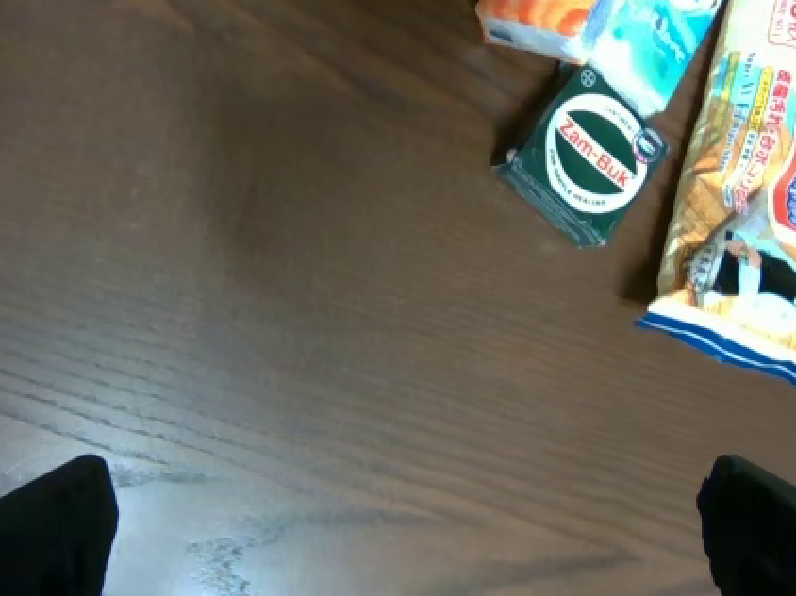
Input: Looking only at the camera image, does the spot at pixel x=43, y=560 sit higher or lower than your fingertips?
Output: lower
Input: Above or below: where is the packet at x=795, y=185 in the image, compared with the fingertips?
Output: above
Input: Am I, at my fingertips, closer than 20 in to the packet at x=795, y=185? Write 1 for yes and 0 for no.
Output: 1
